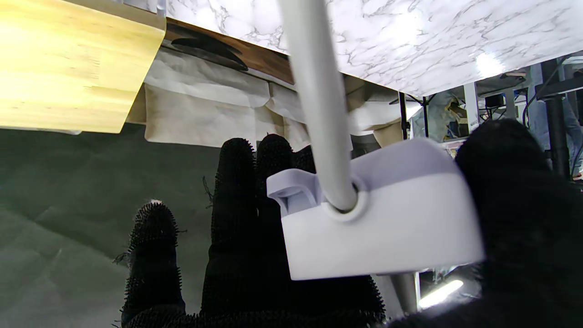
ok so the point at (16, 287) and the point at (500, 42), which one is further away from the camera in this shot Checking the point at (16, 287) against the point at (500, 42), the farther from the camera turns out to be the point at (500, 42).
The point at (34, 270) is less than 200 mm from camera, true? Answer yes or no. No.
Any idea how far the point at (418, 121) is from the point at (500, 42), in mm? The distance from the point at (418, 121) to the point at (500, 42) is 1709 mm.
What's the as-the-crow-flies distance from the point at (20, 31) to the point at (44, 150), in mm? Measured in 3D, the distance from the point at (20, 31) to the point at (44, 150) is 500 mm.
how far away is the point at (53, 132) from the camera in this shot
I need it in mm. The camera is separated from the point at (53, 132) by 494 mm.
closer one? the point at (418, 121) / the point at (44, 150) Checking the point at (418, 121) against the point at (44, 150), the one with less depth is the point at (44, 150).
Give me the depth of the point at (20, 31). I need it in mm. In this image, the depth of the point at (20, 31) is roughly 117 mm.
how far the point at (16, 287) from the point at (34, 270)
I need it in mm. From the point at (16, 287) to the point at (34, 270) it is 33 mm.
